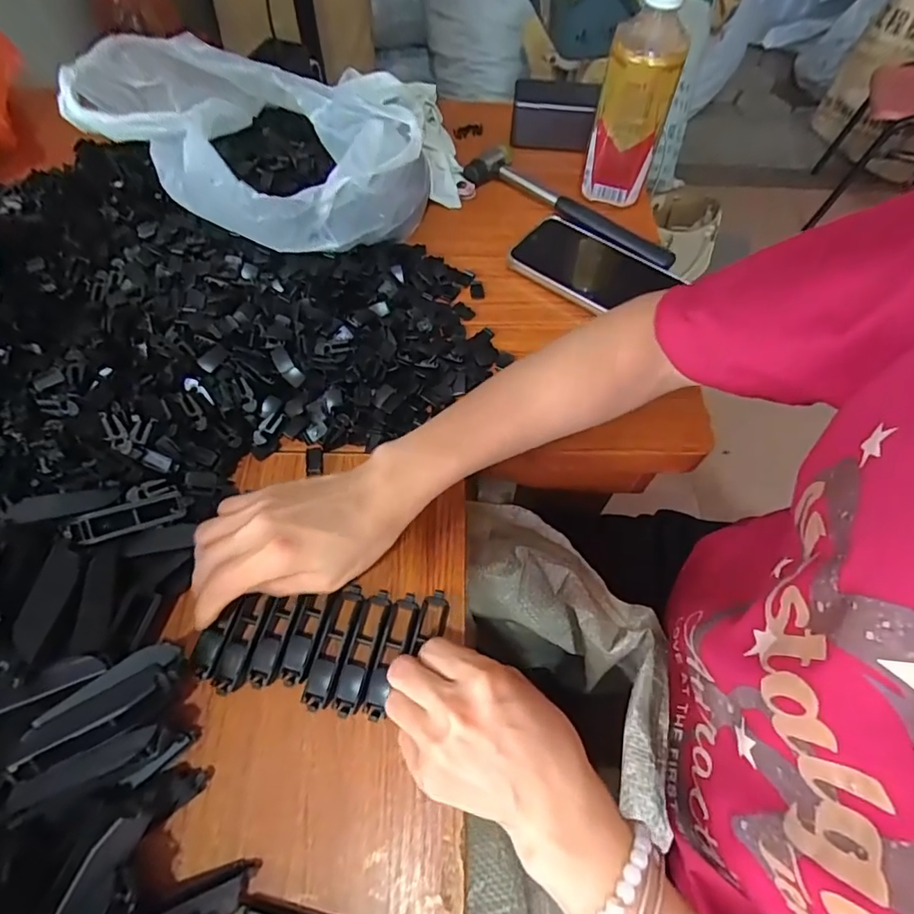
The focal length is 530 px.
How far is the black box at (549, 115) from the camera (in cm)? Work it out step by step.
Opposite edges: (512, 113), (595, 113)
Physical size ≈ 9.4 cm
Size in the image = 595 − 512 = 83 px
Depth = focal length × physical size ÷ size in the image = 530 × 9.4 ÷ 83 = 60.0 cm
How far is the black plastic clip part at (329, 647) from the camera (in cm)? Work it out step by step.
Opposite edges: (353, 586), (311, 708)
Physical size ≈ 8.2 cm
Size in the image = √((353 − 311)² + (708 − 586)²) = 129 px
Depth = focal length × physical size ÷ size in the image = 530 × 8.2 ÷ 129 = 33.7 cm
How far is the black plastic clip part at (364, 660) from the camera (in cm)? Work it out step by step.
Opposite edges: (380, 592), (342, 712)
Physical size ≈ 8.0 cm
Size in the image = √((380 − 342)² + (712 − 592)²) = 126 px
Depth = focal length × physical size ÷ size in the image = 530 × 8.0 ÷ 126 = 33.7 cm
